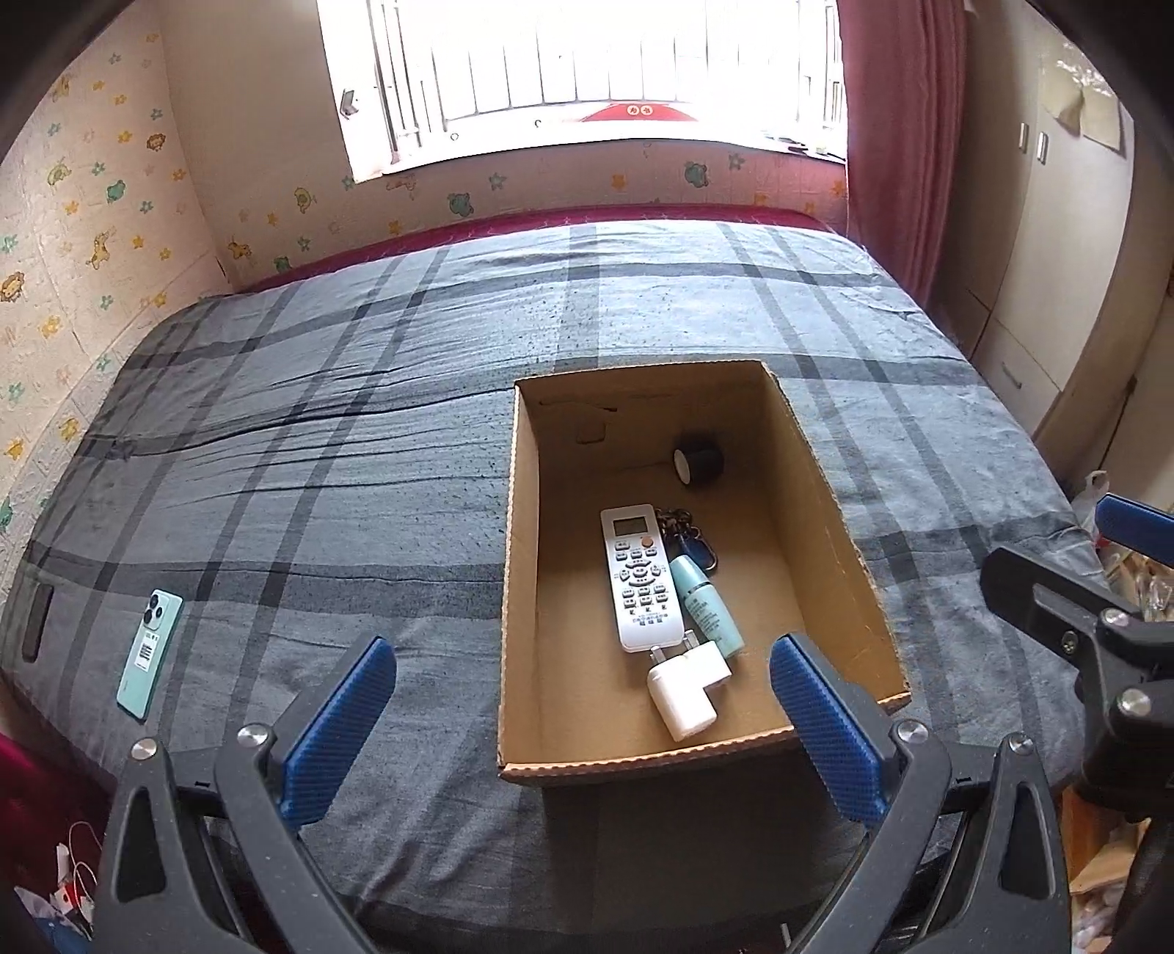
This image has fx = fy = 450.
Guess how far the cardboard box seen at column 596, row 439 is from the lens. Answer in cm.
about 41.8 centimetres
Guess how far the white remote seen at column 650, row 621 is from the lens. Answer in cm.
about 31.7 centimetres
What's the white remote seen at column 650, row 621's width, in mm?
about 46 millimetres
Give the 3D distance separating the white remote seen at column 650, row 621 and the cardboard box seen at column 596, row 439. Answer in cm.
about 18.1 centimetres
